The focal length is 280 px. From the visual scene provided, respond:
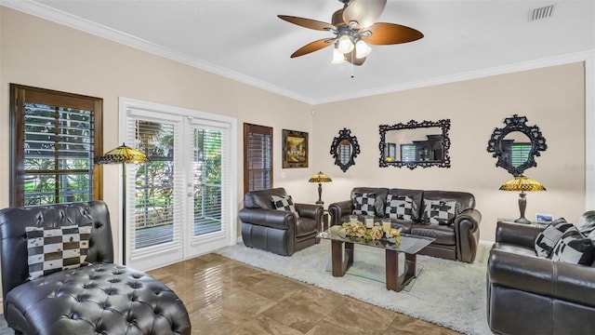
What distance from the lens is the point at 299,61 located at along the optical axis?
13.7 feet

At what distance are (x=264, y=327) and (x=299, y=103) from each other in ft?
15.6

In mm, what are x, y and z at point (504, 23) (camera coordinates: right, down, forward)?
(2256, -1566, 3051)

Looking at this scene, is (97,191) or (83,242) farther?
(97,191)

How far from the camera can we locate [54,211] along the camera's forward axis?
230 centimetres

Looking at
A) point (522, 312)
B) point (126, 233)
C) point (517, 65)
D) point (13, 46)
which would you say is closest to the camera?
point (522, 312)

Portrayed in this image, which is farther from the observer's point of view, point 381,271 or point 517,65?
point 517,65

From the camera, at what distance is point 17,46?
8.62ft

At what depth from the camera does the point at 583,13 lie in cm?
284

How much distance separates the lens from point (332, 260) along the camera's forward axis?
3.33 metres

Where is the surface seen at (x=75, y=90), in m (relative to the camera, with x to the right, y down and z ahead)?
(-2.37, -0.82, 2.98)

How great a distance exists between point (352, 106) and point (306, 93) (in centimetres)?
103

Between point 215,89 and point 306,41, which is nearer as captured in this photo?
point 306,41

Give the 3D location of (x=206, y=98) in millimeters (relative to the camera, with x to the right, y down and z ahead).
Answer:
(-1396, -1067, 4309)

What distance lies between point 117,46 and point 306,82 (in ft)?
9.78

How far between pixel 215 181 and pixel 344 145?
293 centimetres

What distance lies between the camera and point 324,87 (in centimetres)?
559

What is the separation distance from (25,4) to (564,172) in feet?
22.1

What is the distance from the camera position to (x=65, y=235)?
2.22 meters

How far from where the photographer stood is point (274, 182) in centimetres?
552

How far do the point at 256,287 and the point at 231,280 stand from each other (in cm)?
36

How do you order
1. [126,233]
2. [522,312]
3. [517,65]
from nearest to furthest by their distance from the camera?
1. [522,312]
2. [126,233]
3. [517,65]

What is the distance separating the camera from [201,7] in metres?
2.76
